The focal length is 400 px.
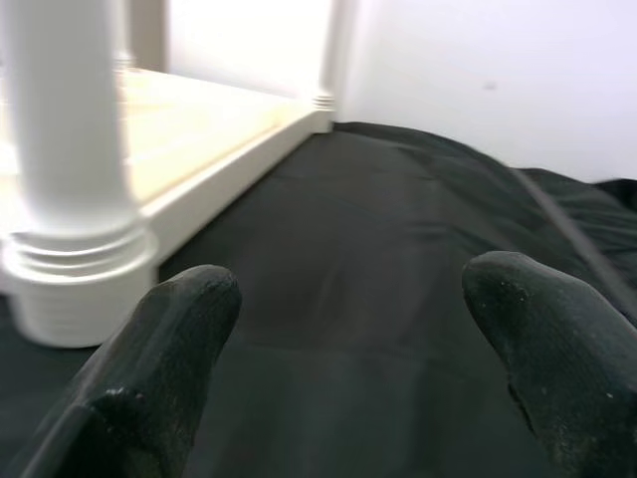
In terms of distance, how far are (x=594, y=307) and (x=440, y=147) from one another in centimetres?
49.4

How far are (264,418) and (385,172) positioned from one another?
0.333 metres

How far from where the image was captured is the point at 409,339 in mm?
202

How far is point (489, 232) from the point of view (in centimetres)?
34.2

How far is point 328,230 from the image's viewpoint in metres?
0.306

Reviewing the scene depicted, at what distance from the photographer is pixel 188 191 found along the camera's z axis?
0.252 metres

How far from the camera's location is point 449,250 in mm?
300

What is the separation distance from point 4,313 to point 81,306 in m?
0.039

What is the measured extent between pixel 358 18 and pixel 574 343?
2.016 ft

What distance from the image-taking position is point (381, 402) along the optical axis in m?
0.161

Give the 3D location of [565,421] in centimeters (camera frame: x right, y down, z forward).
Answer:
(4.1, 3.1, 6.6)

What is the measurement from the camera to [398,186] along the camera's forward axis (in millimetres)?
403

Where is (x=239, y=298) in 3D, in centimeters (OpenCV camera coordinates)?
(-2.0, 1.6, 10.2)

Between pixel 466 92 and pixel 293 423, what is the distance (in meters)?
0.576

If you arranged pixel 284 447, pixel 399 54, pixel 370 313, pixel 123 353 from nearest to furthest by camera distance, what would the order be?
pixel 123 353
pixel 284 447
pixel 370 313
pixel 399 54

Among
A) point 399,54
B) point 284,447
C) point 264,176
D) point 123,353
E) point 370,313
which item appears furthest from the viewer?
point 399,54

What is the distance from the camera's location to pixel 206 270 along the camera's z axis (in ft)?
0.302

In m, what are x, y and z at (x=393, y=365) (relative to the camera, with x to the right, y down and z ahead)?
(0.034, 0.060, 0.182)

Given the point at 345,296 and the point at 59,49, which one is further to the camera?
the point at 345,296

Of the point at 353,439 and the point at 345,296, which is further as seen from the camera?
the point at 345,296

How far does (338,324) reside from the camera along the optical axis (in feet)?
0.666

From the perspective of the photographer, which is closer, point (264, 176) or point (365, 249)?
point (365, 249)

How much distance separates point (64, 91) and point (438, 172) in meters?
0.382
